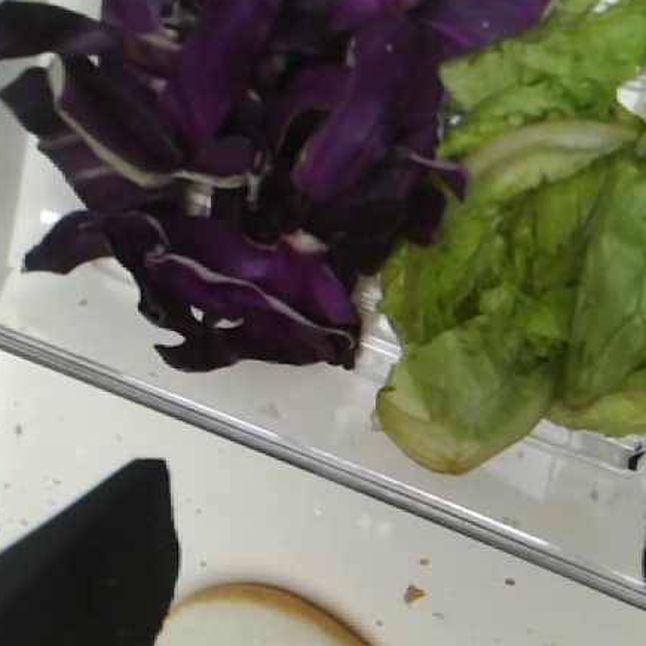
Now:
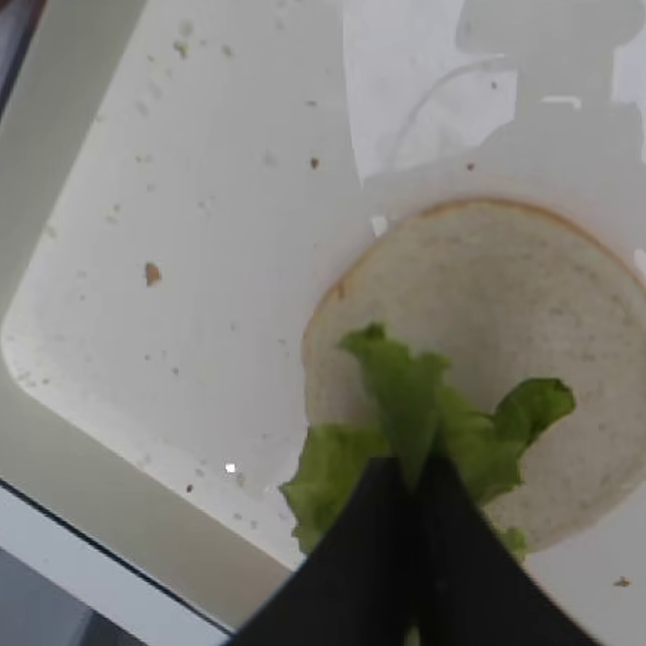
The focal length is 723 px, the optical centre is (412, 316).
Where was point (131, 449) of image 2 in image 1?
out of view
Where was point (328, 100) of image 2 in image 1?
hidden
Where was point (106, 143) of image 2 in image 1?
out of view
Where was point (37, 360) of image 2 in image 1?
out of view
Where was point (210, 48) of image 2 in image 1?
[10, 521]
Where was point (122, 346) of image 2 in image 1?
out of view
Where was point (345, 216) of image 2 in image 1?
hidden
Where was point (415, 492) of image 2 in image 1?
on the gripper
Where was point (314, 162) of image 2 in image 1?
hidden
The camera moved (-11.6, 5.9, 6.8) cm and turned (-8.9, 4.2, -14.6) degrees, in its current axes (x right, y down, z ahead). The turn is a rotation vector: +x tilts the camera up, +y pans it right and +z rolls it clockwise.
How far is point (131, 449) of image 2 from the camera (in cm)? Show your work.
In image 1: out of view, so can't triangulate
Depth ≈ 22.9 cm
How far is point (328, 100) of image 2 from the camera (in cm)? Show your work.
In image 1: hidden, so can't triangulate
Depth ≈ 17.8 cm
